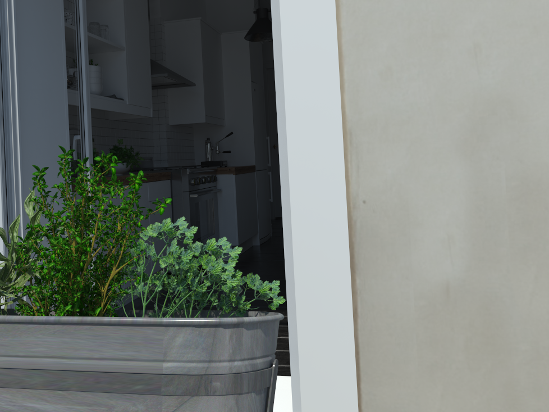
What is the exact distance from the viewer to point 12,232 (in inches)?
24.9

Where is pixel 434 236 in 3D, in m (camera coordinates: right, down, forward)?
(0.45, 0.08, 1.40)

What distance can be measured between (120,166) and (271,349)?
3.20m

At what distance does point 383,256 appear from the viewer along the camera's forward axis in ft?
4.71

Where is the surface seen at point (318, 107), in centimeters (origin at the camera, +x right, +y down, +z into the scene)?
(14, -31, 152)

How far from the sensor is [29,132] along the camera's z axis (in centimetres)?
1079

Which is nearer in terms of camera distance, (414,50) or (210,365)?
(210,365)

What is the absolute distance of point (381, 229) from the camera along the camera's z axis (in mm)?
1426

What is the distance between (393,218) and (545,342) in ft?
1.66

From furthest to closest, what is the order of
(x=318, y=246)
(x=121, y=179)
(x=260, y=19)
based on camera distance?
(x=260, y=19), (x=121, y=179), (x=318, y=246)

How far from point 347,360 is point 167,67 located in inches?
156

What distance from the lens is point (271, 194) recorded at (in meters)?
5.99

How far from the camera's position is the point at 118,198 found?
324 cm

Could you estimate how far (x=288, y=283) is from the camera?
5.64ft

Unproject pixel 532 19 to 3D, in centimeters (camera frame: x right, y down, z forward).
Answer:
(70, -50, 128)

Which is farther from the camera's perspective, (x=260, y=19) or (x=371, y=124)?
(x=260, y=19)

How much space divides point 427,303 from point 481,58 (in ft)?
2.28

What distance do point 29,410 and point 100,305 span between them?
14 centimetres

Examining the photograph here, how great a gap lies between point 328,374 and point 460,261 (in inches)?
21.4

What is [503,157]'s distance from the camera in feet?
4.38

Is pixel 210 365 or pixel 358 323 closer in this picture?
pixel 210 365

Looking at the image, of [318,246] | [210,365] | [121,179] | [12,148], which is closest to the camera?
[210,365]

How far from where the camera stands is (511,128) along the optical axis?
1324mm
